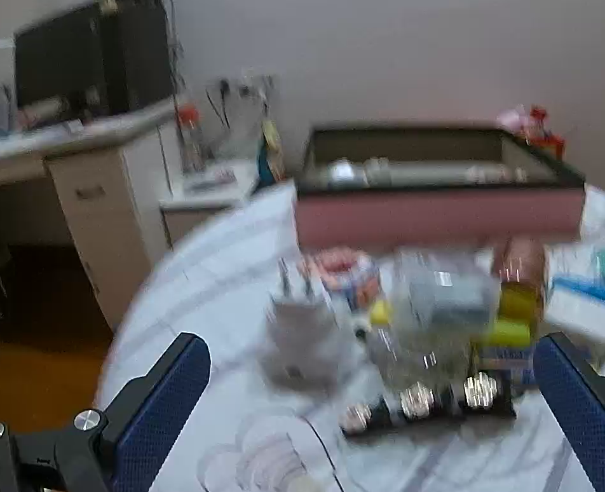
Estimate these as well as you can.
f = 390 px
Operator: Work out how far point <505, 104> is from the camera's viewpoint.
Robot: 129.0 centimeters.
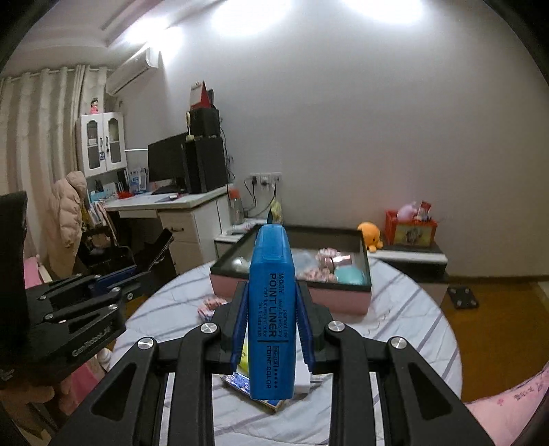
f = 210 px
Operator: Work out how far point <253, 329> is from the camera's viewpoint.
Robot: 9.7 centimeters.
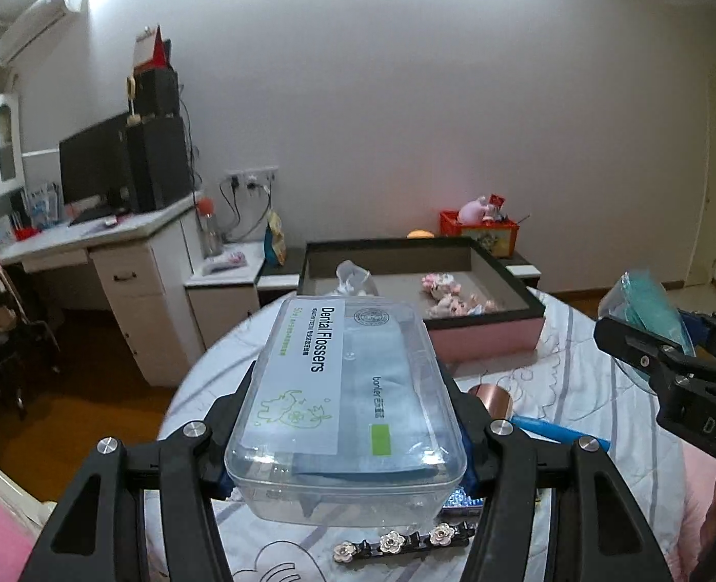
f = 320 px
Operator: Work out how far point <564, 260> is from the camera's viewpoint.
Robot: 158.8 centimeters.
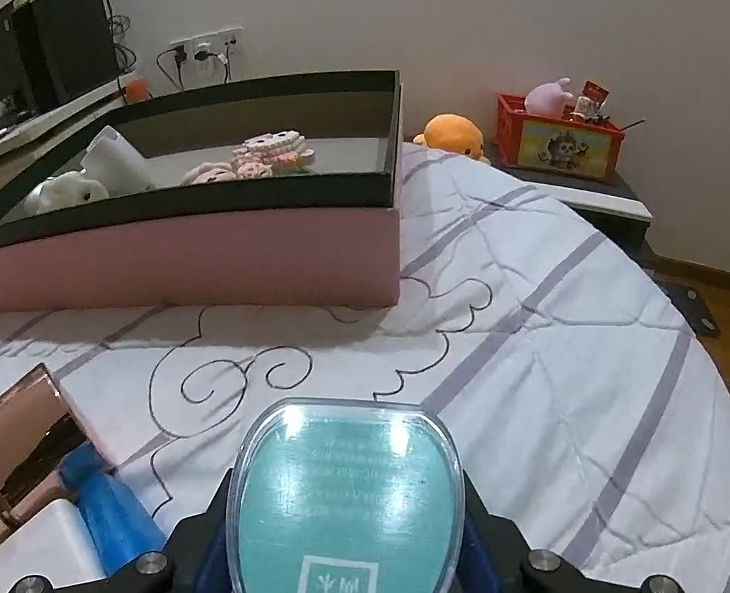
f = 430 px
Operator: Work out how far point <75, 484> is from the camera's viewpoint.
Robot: 10.0 centimeters.
